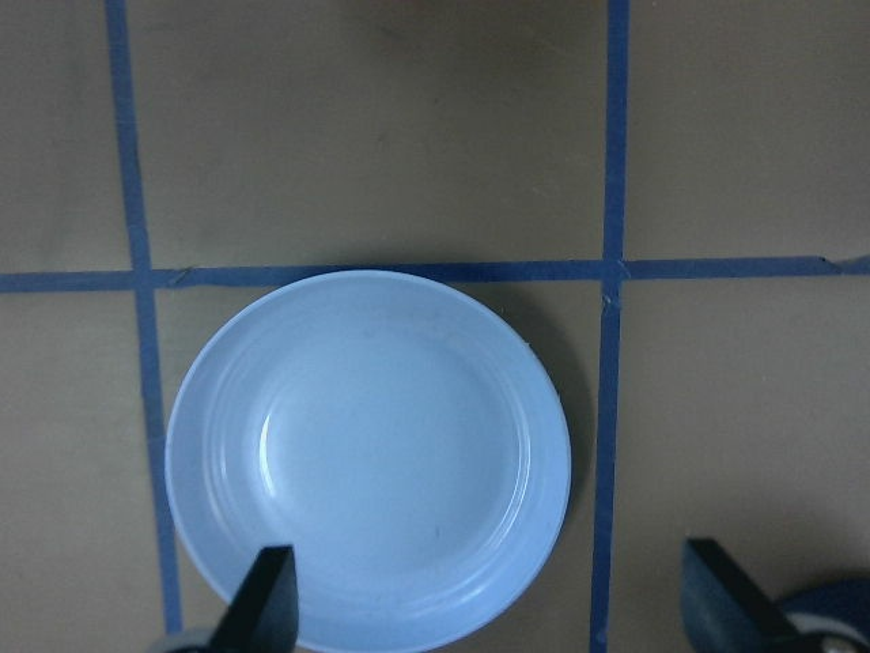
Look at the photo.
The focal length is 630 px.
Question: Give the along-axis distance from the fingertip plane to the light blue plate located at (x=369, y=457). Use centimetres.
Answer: 16.8 centimetres in the pointing direction.

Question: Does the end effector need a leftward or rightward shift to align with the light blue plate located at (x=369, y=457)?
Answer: Left for the light blue plate located at (x=369, y=457).

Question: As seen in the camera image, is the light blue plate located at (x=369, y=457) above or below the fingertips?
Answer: The light blue plate located at (x=369, y=457) appears above the fingertips in the camera image.

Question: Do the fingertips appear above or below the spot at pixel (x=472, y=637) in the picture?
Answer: In the picture, the fingertips are above the spot at pixel (x=472, y=637).

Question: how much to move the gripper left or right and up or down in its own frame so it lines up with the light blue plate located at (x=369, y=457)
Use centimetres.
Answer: Shift 4.9 centimetres to the left and 2.6 centimetres down.

